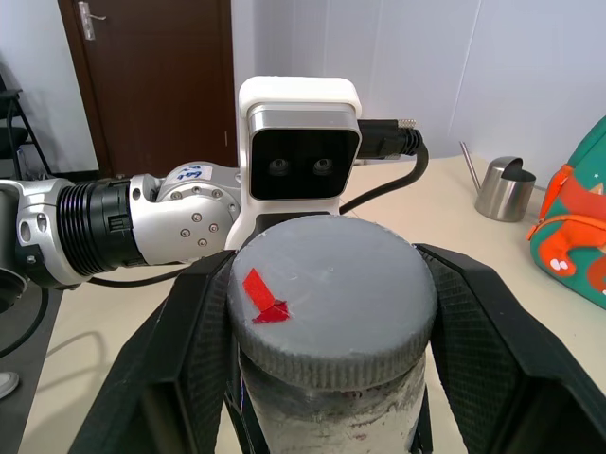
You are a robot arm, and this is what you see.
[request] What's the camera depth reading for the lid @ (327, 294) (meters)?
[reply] about 0.080 m
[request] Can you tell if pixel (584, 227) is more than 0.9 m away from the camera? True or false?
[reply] false
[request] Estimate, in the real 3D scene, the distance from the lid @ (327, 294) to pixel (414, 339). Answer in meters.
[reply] about 0.020 m
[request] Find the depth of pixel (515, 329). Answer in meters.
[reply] about 0.062 m
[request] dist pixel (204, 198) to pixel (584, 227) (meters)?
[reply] about 0.442 m
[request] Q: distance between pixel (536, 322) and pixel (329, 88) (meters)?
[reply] about 0.108 m
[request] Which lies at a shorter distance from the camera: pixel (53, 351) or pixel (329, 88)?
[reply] pixel (329, 88)
